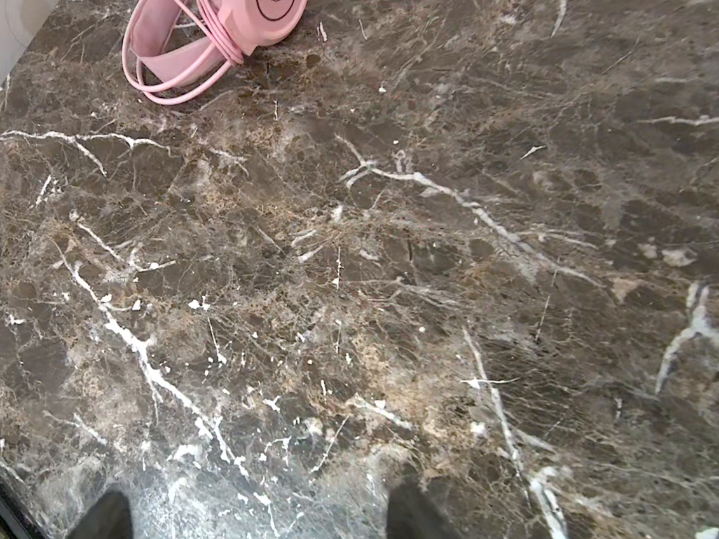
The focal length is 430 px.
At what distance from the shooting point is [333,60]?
43.2cm

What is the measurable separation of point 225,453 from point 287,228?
0.181 m

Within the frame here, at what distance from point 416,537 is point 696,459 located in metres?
0.269

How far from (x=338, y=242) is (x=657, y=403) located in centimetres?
21.9

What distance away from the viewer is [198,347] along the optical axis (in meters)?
0.348

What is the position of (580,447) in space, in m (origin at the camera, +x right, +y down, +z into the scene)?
(0.125, 0.099, 0.293)

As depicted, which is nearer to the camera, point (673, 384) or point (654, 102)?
point (673, 384)

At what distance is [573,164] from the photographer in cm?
35.6

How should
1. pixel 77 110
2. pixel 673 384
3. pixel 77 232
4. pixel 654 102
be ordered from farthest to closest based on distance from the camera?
pixel 77 110, pixel 77 232, pixel 654 102, pixel 673 384

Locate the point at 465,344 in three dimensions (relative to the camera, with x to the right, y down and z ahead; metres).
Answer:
(0.068, 0.048, 0.322)

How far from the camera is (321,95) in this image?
419 millimetres

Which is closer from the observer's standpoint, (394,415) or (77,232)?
(394,415)

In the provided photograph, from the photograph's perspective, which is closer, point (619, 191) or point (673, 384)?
point (673, 384)

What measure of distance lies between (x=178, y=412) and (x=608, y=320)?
312 millimetres

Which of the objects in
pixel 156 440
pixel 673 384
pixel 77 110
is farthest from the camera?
pixel 77 110

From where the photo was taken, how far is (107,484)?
12.58 inches

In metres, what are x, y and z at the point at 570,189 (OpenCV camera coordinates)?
(0.144, -0.054, 0.350)

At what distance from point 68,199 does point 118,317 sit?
0.171 m

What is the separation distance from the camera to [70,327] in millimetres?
375

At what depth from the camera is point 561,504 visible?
284mm

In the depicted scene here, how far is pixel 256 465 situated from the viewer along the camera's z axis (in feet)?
1.018

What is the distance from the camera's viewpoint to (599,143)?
1.176ft

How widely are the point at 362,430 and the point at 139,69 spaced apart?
1.513ft
